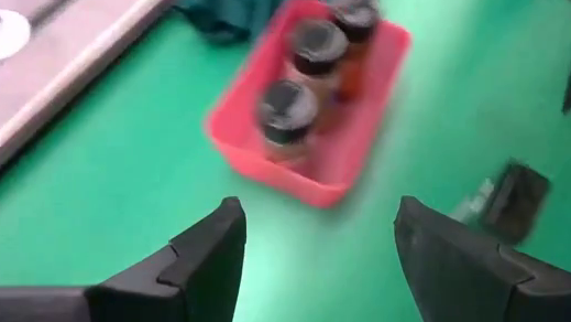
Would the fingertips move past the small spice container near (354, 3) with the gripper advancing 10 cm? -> no
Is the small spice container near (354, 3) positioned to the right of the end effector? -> yes
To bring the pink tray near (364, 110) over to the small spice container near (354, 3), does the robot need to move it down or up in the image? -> up
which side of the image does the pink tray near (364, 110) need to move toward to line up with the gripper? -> left
